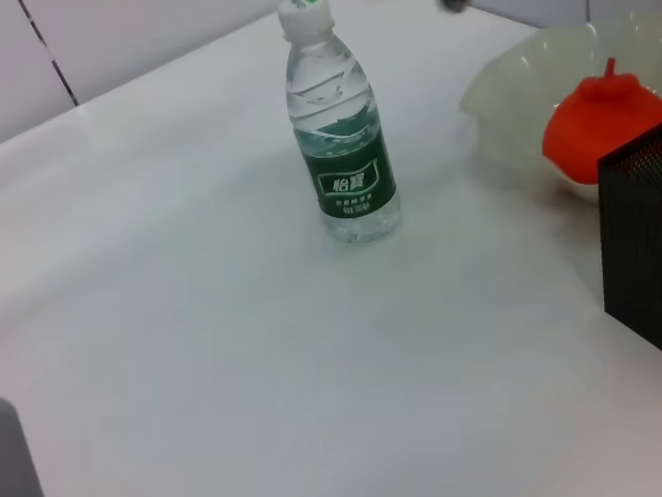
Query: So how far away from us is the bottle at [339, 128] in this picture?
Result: 20 inches
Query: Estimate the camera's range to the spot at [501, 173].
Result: 23 inches
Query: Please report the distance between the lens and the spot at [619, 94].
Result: 20 inches
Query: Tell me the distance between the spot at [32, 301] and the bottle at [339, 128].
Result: 12 inches
